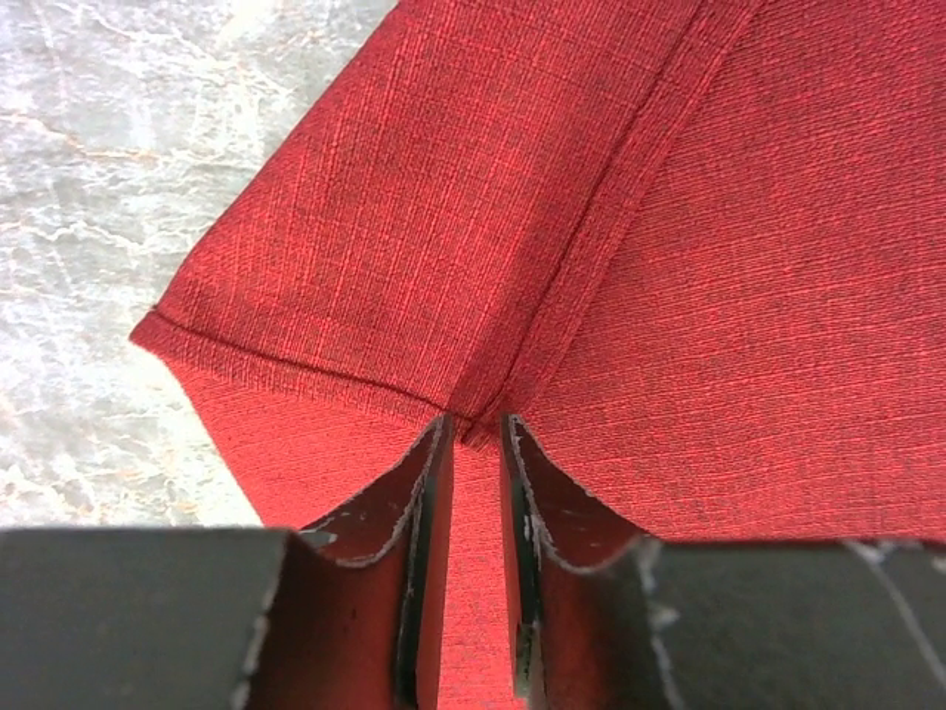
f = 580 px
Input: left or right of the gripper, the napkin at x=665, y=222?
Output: Right
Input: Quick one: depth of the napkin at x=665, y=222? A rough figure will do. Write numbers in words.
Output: Thirteen centimetres
